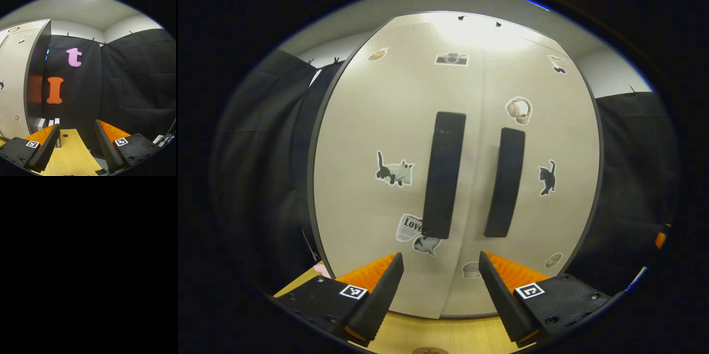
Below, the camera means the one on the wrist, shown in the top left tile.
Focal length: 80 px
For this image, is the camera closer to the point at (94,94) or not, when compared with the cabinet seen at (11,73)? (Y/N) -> N.
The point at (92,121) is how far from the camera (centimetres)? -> The point at (92,121) sits about 96.8 cm away.
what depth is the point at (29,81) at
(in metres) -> The camera is 0.313 m from the point at (29,81).
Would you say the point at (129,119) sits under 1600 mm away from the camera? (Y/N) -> Y.
